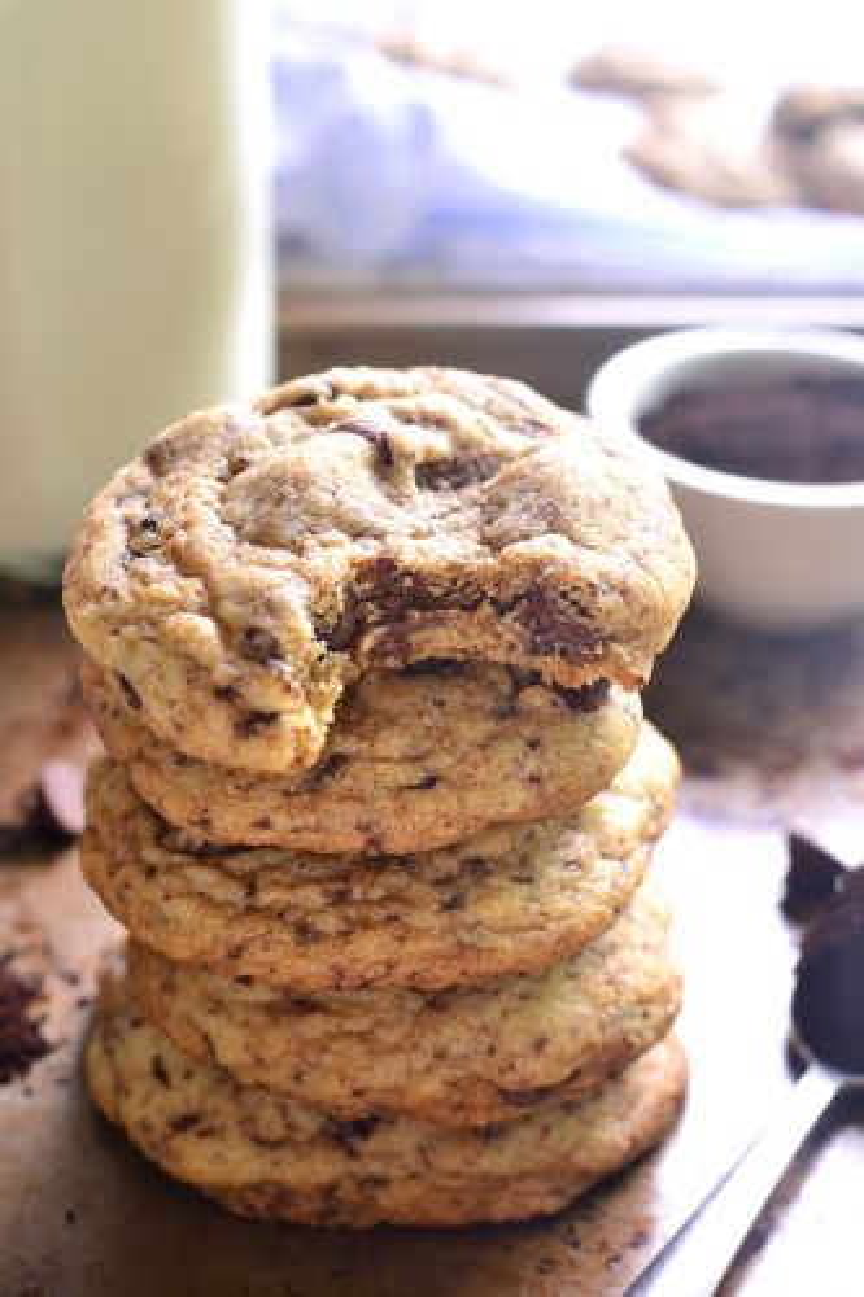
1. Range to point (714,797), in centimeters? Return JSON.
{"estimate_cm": 45.2}
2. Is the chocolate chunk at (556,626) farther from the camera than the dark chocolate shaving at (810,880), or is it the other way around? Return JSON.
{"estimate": "dark chocolate shaving"}
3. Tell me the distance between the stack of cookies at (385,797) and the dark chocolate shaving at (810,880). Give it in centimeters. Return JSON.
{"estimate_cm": 11.3}
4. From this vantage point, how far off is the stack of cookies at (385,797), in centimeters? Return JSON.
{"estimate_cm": 33.7}
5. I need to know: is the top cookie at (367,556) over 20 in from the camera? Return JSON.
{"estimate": false}
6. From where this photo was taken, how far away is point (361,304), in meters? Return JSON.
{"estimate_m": 0.557}
